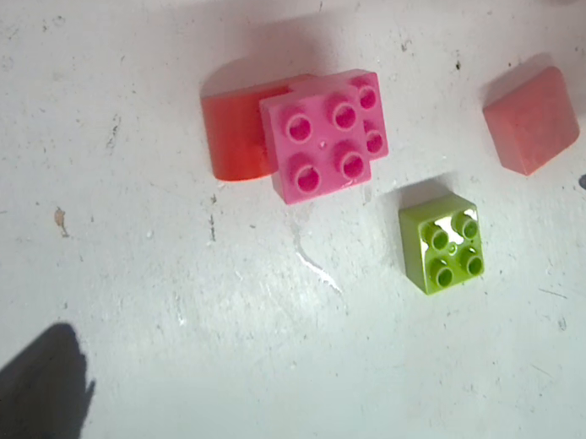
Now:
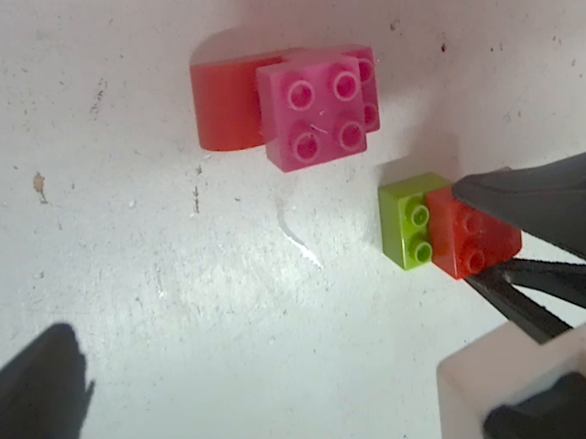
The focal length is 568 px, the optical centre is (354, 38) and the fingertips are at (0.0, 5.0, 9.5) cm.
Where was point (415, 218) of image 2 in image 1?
[435, 242]
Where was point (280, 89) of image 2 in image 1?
[279, 122]
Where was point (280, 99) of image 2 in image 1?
[280, 132]
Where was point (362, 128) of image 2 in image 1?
[366, 157]
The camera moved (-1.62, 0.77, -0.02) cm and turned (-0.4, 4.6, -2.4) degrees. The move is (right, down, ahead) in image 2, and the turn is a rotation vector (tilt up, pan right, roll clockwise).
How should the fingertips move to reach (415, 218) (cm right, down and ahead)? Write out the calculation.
Same point in image 1: (435, 242)
Lens distortion: small
Corrected for the turn = (435, 242) rotated by (0.4, -4.6, 2.4) degrees = (380, 238)
Shift in x = 380 - 415 = -35 px
Pixels from centre = 380 - 354 = 26 px
Depth = (focal length · move right - pixels from centre · move ahead) / shift = (568 · (-1.62) - 26 · (-0.02)) / (-35) = (-920.16 - (-0.52)) / (-35) = -919.64 / (-35) = 26.3 cm
Right of the camera ≈ 2.8 cm
Down from the camera ≈ 7.8 cm
Offset = (right, down, depth) - fingertips = (2.8, 7.8, 26.3) - (0.0, 5.0, 9.5) = (2.8, 2.8, 16.8) cm
Between the fingers? no
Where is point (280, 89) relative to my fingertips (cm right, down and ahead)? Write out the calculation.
Same point in image 1: (279, 122)
Lens distortion: small
Corrected for the turn = (279, 122) rotated by (0.4, -4.6, 2.4) degrees = (229, 115)
Shift in x = 229 - 280 = -51 px
Pixels from centre = 229 - 354 = -125 px
Depth = (focal length · move right - pixels from centre · move ahead) / shift = (568 · (-1.62) - (-125) · (-0.02)) / (-51) = (-920.16 - 2.5) / (-51) = -922.66 / (-51) = 18.1 cm
Right of the camera = (x - centre x) · depth / focal length = (280 - 354) · 18.1 / 568 = -2.4 cm
Down from the camera = (y - centre y) · depth / focal length = (89 - 38) · 18.1 / 568 = 1.6 cm
Offset = (right, down, depth) - fingertips = (-2.4, 1.6, 18.1) - (0.0, 5.0, 9.5) = (-2.4, -3.4, 8.6) cm
Between the fingers? no
